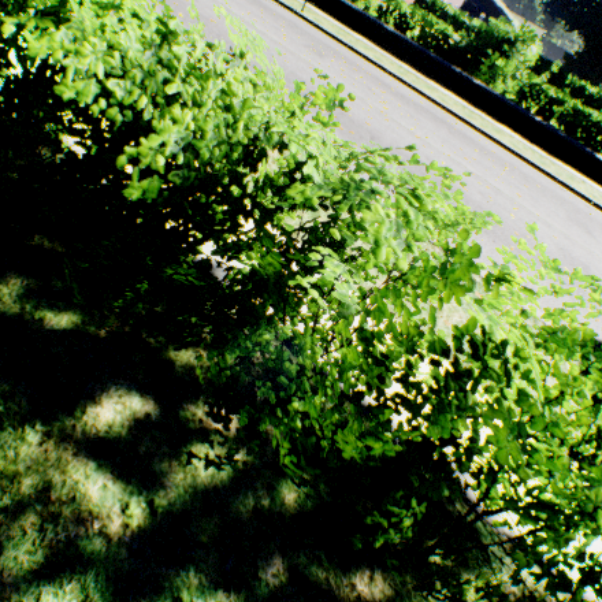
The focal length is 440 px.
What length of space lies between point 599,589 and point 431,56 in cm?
1731

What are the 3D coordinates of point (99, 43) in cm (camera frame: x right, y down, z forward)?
(-86, -111, 183)

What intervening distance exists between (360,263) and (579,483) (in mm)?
1614

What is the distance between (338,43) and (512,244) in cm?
1038

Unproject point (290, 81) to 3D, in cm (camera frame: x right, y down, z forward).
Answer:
(-19, -444, 846)

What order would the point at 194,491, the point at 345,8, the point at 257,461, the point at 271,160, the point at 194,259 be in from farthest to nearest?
the point at 345,8, the point at 271,160, the point at 194,259, the point at 257,461, the point at 194,491

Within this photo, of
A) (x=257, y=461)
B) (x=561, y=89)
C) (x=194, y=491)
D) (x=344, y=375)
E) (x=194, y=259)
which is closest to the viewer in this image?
(x=344, y=375)

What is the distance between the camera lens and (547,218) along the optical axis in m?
8.99

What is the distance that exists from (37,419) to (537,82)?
58.3 feet

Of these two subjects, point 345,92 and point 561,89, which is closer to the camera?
point 345,92

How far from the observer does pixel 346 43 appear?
44.9 ft

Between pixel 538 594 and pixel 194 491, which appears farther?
pixel 538 594

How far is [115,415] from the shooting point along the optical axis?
8.53 ft

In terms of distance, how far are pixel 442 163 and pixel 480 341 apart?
7.93 m

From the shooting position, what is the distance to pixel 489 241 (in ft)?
22.0

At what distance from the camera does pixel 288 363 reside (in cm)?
212

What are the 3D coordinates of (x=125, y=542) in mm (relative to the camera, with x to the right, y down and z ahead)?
(-815, 1117, 2215)

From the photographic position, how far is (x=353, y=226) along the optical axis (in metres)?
2.70

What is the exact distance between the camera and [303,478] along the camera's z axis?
2078mm

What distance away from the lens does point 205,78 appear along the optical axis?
1.84 m

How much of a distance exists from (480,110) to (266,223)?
647 inches

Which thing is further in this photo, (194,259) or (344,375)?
(194,259)

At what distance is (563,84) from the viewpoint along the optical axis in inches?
1932
